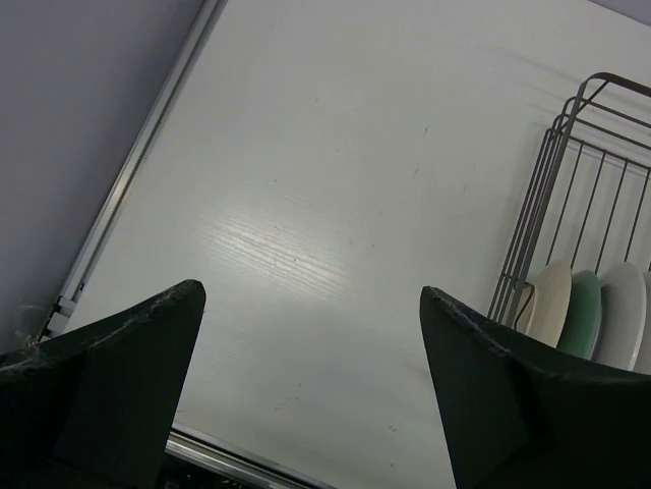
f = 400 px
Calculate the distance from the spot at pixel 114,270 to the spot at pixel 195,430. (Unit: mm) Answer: 204 mm
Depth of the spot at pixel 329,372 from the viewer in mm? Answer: 458 mm
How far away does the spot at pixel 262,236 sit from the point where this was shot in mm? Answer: 472 mm
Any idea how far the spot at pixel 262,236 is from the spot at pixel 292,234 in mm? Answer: 35 mm
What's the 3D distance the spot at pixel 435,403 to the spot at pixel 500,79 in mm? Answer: 410 mm
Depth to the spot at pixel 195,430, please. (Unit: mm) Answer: 443 mm
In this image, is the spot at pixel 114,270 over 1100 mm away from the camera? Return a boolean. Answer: false
